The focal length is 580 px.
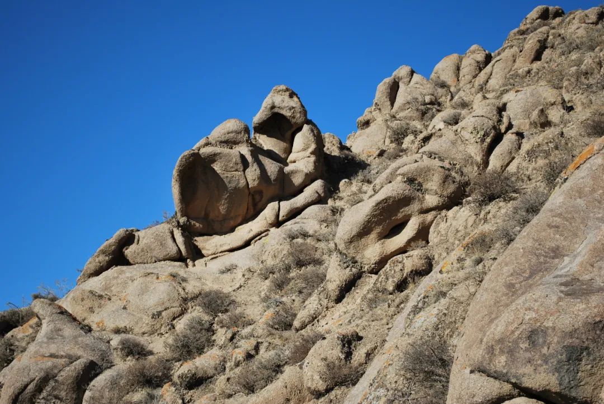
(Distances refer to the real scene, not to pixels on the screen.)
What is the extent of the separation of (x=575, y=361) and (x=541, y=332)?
341 mm

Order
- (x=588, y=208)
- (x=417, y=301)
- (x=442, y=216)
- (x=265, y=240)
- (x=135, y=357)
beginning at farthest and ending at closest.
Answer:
(x=265, y=240), (x=135, y=357), (x=442, y=216), (x=417, y=301), (x=588, y=208)

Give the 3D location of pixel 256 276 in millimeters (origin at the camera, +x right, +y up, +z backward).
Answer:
(-1164, -1930, -15062)

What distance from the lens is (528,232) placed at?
6.48 m

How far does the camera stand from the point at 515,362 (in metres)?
5.11

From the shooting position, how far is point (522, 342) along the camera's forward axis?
511 centimetres

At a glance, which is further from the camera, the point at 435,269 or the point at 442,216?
the point at 442,216

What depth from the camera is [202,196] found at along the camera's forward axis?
17.2 metres

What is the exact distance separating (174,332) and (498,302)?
9496 millimetres

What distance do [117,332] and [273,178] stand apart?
253 inches

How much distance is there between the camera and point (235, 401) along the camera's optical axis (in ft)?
31.4

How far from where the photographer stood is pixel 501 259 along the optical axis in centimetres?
645

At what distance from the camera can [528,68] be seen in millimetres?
19297

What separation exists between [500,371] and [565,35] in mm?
18392

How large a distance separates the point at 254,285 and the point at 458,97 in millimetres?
11513

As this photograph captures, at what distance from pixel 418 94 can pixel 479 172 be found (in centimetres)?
1192

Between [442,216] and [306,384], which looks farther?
[442,216]

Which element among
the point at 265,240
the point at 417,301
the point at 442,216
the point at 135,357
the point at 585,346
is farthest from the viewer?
the point at 265,240

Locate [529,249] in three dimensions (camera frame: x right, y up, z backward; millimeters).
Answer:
(2448, -514, -6258)

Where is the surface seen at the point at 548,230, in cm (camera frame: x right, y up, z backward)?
(268, -31, -635)

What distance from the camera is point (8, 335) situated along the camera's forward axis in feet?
50.6

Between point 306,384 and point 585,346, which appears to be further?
point 306,384

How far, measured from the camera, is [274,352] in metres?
10.3
